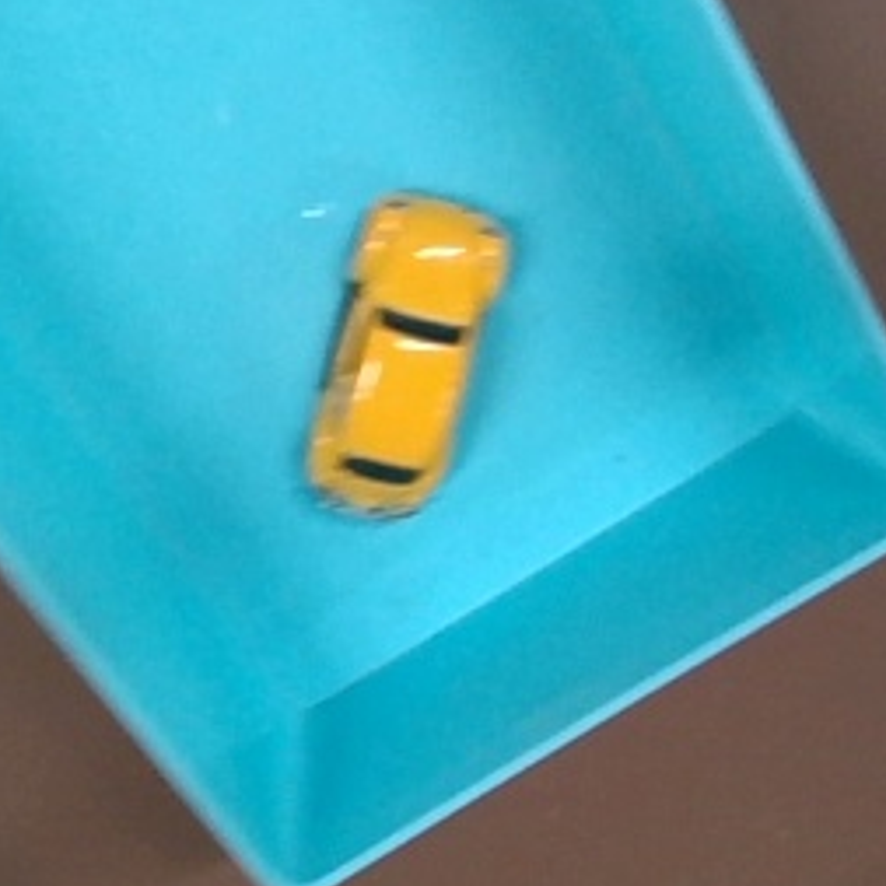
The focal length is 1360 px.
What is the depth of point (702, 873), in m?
0.55
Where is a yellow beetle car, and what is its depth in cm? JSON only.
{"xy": [432, 260], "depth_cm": 43.6}
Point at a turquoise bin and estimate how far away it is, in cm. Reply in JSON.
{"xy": [40, 15], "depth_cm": 42.1}
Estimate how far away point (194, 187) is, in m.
0.44
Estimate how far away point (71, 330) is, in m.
0.45
